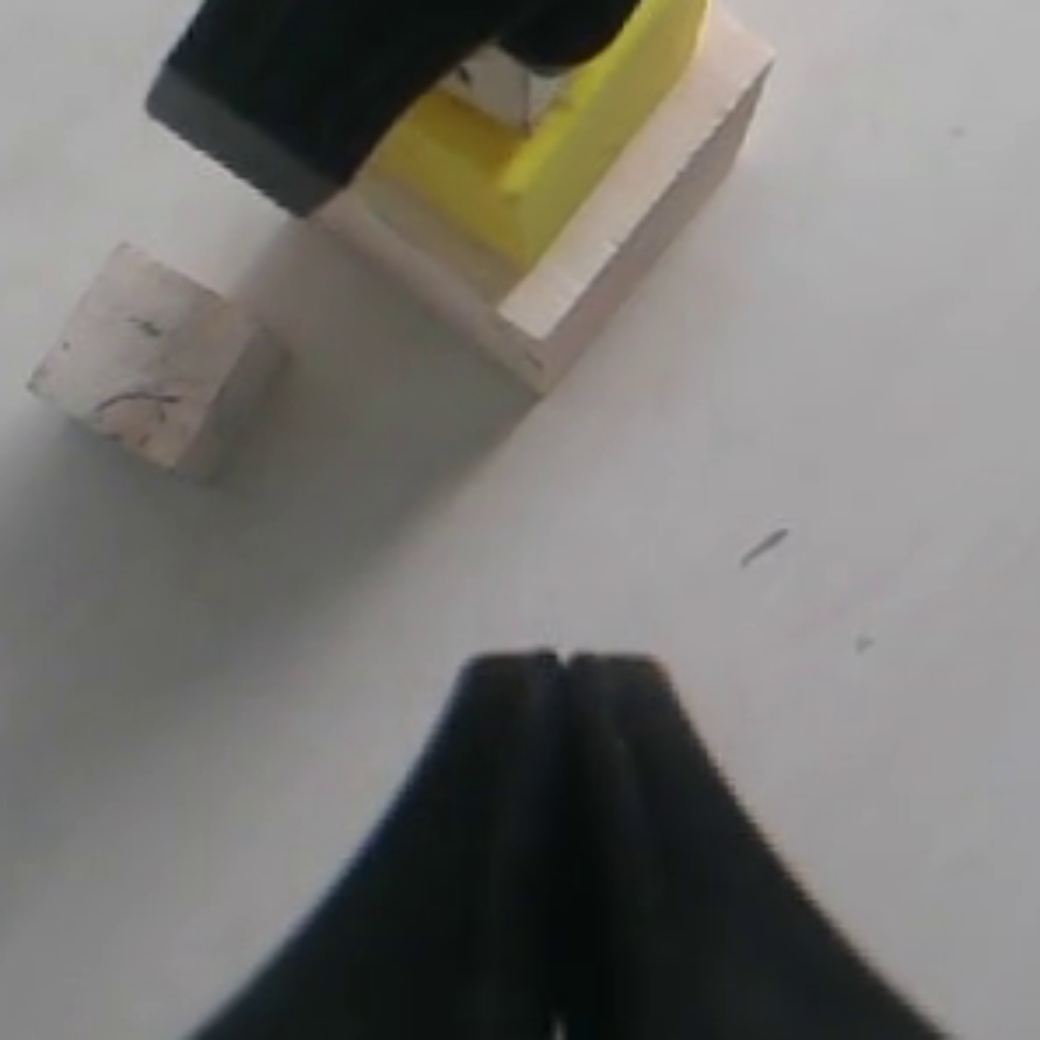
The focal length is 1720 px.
Query: I'm curious how wide the smallest cube @ x=159, y=365 is. A rough figure will do. Don't use digits.
Result: five centimetres
